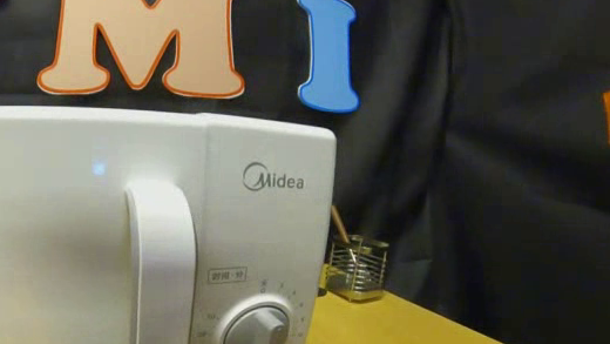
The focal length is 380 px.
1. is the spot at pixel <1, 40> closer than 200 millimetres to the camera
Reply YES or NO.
NO
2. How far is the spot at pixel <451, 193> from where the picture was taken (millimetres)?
Approximately 943 millimetres.
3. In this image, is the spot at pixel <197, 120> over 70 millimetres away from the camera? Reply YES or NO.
YES
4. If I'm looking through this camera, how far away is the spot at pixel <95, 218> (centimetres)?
Roughly 12.1 centimetres from the viewpoint.
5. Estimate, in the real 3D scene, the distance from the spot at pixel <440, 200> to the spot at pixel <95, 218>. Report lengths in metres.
About 0.939 metres apart.
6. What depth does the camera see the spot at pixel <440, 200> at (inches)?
I'd say 37.3 inches.
